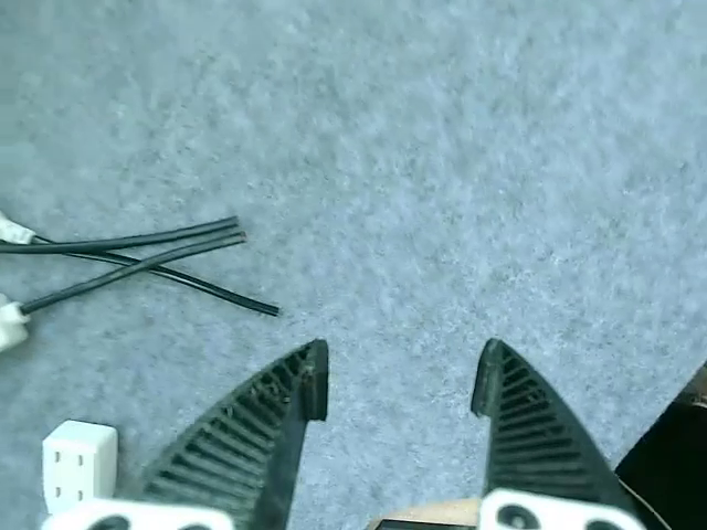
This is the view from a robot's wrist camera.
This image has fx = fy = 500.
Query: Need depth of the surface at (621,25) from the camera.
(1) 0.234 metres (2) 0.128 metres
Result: 1
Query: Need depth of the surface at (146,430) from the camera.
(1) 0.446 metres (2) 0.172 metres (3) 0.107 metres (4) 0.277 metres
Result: 4
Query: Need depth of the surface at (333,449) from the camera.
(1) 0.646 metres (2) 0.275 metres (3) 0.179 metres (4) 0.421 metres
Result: 2
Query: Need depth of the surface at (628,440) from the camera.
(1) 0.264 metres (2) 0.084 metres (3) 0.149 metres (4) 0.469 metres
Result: 1
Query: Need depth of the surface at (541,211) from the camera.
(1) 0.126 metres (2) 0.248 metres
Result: 2
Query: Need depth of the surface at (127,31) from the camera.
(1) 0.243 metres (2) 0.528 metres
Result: 1
